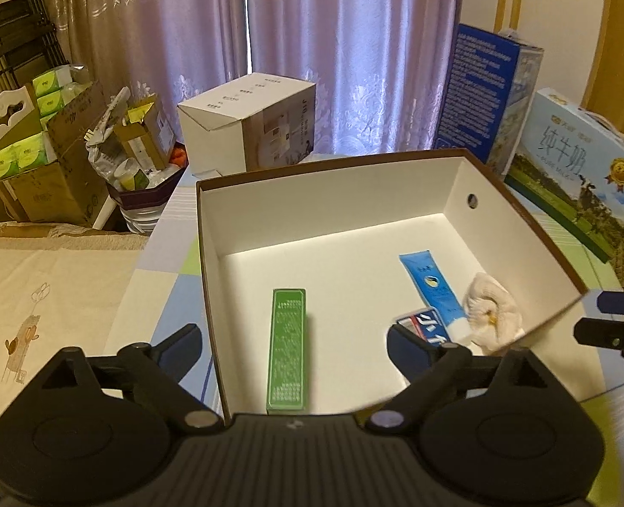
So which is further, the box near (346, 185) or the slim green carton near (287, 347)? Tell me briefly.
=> The box is the farther one.
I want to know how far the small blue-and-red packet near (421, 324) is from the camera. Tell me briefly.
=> I'd say 0.300 metres.
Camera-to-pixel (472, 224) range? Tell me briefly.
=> Its depth is about 0.399 metres.
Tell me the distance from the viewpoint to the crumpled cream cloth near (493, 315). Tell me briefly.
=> Somewhere near 0.297 metres.
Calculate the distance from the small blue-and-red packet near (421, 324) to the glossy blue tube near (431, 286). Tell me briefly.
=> It's about 0.077 metres.
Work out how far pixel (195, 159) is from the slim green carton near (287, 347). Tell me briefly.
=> I get 0.352 metres.
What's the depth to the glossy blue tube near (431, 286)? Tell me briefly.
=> 0.362 metres, roughly.
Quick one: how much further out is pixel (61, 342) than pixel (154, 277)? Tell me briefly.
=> Looks like 0.180 metres.
